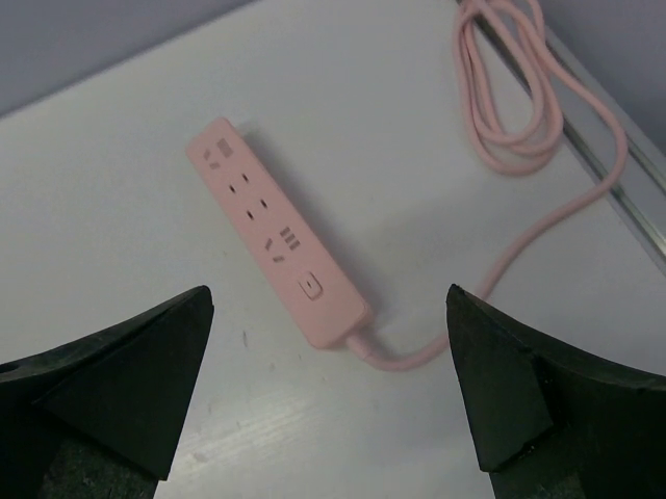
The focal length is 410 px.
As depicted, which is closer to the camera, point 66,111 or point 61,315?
point 61,315

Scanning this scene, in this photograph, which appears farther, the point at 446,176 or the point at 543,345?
the point at 446,176

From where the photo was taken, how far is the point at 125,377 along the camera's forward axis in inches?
3.66

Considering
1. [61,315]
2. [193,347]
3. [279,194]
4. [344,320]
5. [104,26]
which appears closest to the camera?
[193,347]

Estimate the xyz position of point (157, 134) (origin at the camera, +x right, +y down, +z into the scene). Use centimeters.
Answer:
(-16.7, -10.3, 37.0)

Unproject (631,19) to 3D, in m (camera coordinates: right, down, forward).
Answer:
(0.215, -0.170, 0.301)

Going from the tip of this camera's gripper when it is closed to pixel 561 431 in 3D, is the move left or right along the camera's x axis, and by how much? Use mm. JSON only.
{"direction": "right", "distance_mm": 43}

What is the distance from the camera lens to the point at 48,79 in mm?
409

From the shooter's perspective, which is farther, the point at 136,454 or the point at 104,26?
the point at 104,26

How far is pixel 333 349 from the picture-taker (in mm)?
274

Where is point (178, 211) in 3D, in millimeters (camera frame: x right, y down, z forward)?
(-134, -30, 337)

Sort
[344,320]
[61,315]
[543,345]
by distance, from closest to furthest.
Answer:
[543,345], [344,320], [61,315]

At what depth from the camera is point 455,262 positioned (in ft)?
0.912

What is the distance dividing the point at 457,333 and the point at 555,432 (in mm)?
63

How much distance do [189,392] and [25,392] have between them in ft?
0.231

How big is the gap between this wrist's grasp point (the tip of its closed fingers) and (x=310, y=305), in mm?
111

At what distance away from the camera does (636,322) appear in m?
0.247

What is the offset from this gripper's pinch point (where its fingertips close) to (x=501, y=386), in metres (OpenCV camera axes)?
(0.044, 0.015, -0.052)

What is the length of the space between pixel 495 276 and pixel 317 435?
15.3cm

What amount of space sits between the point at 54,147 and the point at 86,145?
3.6 cm

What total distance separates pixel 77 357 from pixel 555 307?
0.258 meters

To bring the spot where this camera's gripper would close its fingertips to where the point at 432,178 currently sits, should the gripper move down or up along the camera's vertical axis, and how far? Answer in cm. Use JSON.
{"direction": "up", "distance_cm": 7.0}

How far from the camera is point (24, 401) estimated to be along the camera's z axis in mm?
64

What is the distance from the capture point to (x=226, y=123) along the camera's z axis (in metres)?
0.320

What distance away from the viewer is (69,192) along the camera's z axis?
365 millimetres

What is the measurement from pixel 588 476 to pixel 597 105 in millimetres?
321

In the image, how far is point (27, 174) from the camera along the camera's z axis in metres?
0.383
